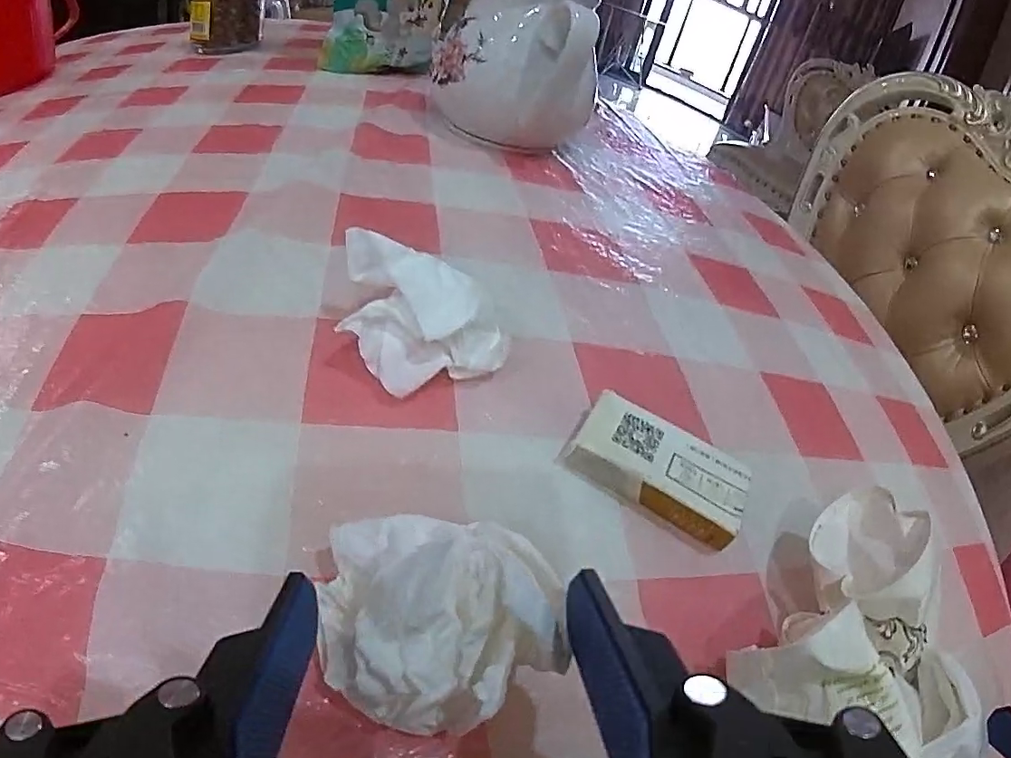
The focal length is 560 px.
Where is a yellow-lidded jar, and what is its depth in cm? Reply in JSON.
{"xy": [227, 0], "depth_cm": 42.6}
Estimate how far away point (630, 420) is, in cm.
19.5
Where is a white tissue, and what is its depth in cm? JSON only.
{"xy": [434, 319], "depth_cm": 19.1}
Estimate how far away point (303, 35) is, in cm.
56.0
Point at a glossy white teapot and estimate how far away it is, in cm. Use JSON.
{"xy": [515, 74], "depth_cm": 31.2}
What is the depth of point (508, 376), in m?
0.221
